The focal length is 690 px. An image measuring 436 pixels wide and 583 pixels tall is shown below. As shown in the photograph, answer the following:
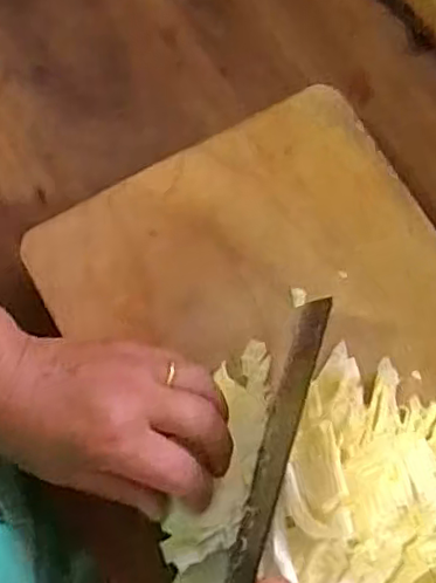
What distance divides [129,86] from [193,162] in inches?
4.55

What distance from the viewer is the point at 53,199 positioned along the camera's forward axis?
49.4 centimetres

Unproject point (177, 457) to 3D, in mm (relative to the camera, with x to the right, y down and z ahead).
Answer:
(-20, 78, 345)

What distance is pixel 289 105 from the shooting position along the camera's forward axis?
0.446 meters

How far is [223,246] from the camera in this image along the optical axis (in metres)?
0.432

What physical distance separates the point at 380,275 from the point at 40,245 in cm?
21.1

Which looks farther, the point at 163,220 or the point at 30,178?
the point at 30,178

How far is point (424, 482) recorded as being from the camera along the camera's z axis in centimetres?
38.3

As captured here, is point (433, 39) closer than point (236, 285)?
No

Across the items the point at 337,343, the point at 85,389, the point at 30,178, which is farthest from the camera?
the point at 30,178

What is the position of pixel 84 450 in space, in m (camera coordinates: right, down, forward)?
(-0.062, 0.073, 0.338)

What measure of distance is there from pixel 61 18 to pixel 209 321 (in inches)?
10.72

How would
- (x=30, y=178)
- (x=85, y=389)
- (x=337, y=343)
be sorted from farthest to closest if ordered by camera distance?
(x=30, y=178) > (x=337, y=343) > (x=85, y=389)

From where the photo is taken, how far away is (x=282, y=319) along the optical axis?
0.425m

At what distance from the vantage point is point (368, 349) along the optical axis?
1.402ft

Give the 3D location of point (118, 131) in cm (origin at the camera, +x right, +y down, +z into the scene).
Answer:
(-7.4, -11.8, 50.4)

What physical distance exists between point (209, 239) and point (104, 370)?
11.9 cm

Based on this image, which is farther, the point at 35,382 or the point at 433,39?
the point at 433,39

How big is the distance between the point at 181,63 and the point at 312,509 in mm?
330

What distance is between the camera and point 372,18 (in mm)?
531

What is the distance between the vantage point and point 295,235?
0.435 meters

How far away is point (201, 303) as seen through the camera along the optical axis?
1.408 ft

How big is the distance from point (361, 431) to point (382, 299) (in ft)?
0.280
